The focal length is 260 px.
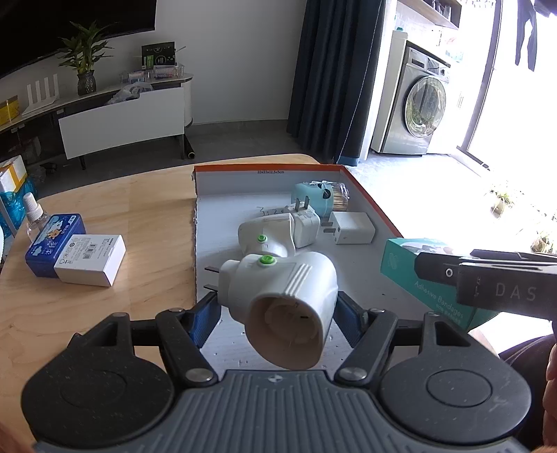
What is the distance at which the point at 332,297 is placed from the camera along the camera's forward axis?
117mm

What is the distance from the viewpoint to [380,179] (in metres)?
1.363

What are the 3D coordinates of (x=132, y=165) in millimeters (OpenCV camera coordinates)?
(-753, -380, 1165)

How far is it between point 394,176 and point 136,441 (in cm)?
164.6

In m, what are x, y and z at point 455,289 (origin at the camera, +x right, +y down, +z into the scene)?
(0.105, 0.030, 0.125)

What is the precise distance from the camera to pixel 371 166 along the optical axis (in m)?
1.473

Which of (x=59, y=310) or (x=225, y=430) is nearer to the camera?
(x=225, y=430)

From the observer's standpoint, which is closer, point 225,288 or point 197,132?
point 225,288

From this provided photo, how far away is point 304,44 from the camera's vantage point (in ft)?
3.967

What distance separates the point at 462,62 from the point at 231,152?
7.975 ft

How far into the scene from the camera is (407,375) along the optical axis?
0.181ft

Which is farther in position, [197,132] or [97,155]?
[197,132]

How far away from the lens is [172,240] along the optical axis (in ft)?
0.959

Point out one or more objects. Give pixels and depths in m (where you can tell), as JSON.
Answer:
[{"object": "small clear bottle", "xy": [33, 216]}, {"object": "wooden table", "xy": [139, 216], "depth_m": 0.319}, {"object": "green button", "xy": [267, 260]}, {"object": "orange-rimmed cardboard box", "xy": [272, 169], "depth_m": 0.362}, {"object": "blue tin", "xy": [52, 240]}, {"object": "white carton", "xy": [92, 254], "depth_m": 0.225}]

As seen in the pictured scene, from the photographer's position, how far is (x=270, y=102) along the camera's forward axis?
61.51 inches

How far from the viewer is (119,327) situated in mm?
76

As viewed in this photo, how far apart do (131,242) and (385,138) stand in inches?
66.64

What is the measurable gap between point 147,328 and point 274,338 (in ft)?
0.204
